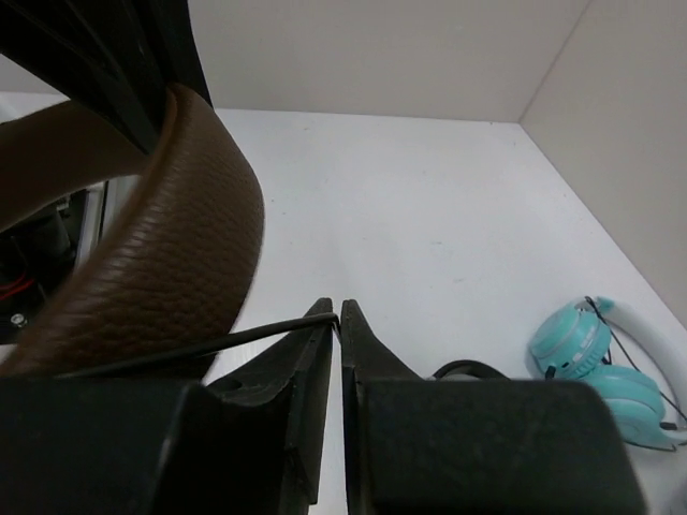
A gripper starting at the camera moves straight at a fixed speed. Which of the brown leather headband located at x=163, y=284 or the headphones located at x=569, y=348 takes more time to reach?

The headphones

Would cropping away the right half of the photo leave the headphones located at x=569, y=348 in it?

No

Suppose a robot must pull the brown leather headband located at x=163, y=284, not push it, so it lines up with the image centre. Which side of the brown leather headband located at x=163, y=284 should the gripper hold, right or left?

Right

